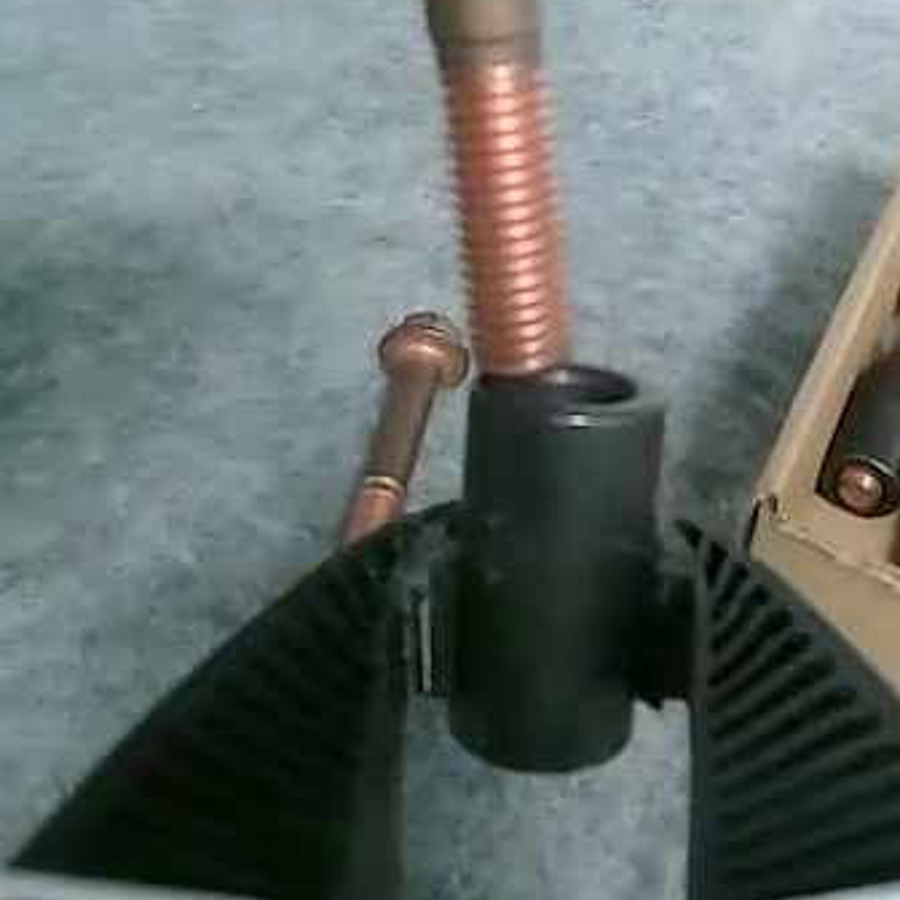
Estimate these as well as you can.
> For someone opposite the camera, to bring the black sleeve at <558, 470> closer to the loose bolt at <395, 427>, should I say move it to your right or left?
right
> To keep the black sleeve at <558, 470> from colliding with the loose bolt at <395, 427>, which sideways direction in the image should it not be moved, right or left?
left
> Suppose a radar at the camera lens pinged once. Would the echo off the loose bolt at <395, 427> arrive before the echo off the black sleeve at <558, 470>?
no
